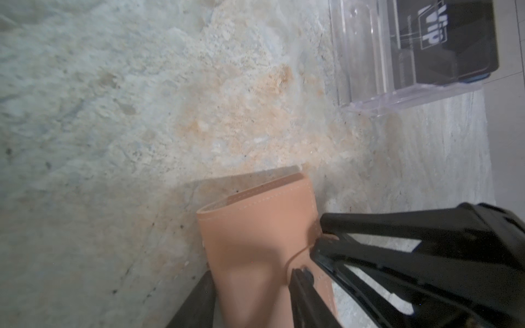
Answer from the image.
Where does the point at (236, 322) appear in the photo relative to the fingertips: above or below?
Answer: below
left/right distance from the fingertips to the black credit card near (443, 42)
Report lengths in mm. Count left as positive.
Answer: -142
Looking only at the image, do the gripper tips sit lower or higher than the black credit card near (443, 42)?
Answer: lower
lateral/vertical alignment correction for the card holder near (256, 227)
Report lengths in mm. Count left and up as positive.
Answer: (-2, 24)
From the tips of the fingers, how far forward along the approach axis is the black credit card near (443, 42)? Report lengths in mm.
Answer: 99
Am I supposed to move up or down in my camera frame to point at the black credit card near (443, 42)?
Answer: up
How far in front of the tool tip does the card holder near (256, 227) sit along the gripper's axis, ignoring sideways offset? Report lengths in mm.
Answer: 9
